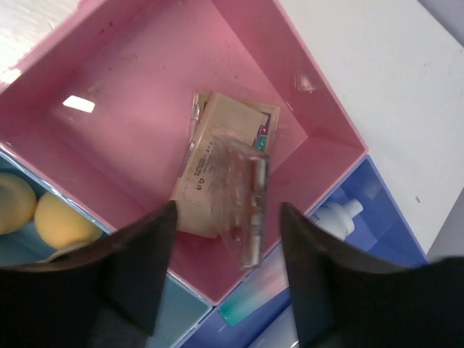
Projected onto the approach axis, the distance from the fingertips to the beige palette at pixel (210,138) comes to 2.6 in.
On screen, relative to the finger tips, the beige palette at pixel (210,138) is higher.
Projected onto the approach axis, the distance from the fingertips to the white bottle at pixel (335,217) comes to 1.9 in.
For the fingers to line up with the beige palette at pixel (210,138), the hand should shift 0.6 in to the left.
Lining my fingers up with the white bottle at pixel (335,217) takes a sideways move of 3.5 in to the right.
